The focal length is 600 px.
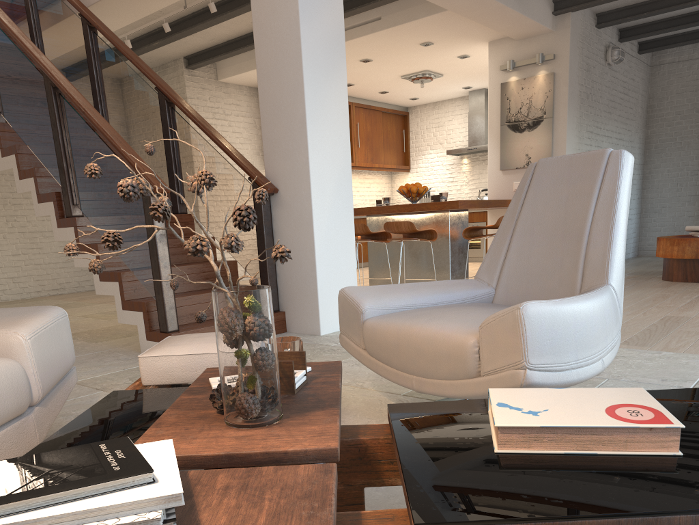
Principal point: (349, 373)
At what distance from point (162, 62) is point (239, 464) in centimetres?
867

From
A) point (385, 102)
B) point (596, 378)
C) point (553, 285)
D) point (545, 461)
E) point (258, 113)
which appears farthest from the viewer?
point (385, 102)

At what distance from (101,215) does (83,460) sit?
3637mm

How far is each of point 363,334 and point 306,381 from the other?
813 millimetres

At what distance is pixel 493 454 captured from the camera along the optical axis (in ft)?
3.64

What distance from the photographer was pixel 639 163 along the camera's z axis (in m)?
9.19

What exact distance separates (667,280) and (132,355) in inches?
213

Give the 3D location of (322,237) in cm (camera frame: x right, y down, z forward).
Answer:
(-19, -96, 419)

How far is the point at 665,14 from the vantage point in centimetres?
728

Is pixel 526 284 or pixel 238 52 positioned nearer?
pixel 526 284

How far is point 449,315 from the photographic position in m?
2.14

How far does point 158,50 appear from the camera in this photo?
7631 mm

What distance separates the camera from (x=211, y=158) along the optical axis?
4542 millimetres

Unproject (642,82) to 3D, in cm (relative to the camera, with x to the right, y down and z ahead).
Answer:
(433, -430, 880)

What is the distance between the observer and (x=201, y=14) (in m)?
6.35

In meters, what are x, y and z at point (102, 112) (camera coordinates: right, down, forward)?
(-2.20, -2.33, 5.31)

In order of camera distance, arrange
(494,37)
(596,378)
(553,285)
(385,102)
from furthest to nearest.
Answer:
1. (385,102)
2. (494,37)
3. (596,378)
4. (553,285)

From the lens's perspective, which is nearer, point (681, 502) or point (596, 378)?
point (681, 502)

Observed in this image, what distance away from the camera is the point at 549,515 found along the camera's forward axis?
88 centimetres

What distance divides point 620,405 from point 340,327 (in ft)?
4.70

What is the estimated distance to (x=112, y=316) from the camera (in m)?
5.97

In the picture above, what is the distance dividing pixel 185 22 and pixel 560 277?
239 inches

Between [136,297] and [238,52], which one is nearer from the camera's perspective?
[136,297]
